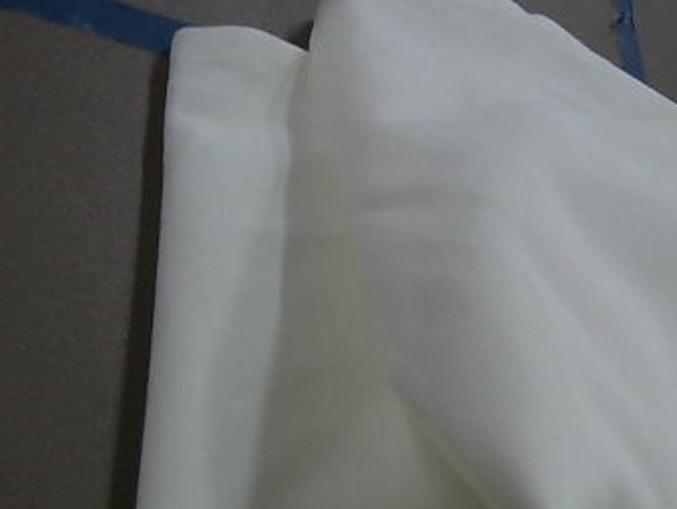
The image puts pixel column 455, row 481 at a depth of 18.7 cm.
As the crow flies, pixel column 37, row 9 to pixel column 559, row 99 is 13.1 cm.
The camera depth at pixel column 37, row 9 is 19.9 cm.
